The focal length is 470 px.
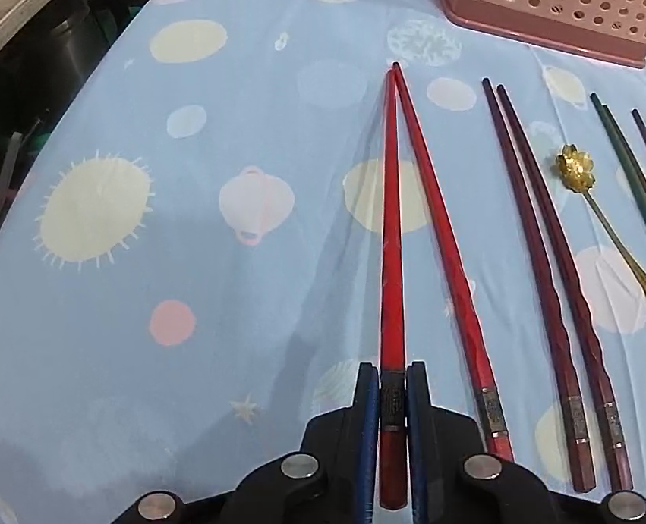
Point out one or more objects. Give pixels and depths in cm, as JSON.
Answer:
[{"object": "red chopstick", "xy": [390, 233], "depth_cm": 20.2}, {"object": "gold flower spoon", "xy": [618, 233], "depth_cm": 20.9}]

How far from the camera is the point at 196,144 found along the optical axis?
9.02 inches

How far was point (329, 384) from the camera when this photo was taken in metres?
0.170

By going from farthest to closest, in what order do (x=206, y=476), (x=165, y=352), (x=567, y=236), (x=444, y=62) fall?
(x=444, y=62) > (x=567, y=236) > (x=165, y=352) > (x=206, y=476)

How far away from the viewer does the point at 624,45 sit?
0.288m

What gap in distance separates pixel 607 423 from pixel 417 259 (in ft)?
0.355

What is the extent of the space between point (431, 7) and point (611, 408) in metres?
0.300

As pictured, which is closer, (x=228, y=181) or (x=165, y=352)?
(x=165, y=352)

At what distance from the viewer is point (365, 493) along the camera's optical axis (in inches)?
2.79

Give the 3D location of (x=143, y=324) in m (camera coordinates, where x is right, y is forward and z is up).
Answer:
(-0.074, 0.180, -0.025)

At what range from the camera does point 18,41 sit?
1.418ft

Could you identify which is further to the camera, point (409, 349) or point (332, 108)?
point (332, 108)

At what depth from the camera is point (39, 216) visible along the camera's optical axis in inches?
8.11

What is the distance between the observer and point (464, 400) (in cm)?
16.7

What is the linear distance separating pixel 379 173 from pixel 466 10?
173mm

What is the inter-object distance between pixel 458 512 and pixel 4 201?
0.588m

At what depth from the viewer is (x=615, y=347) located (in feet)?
0.579

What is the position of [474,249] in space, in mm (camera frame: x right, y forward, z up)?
(67, 202, 5)
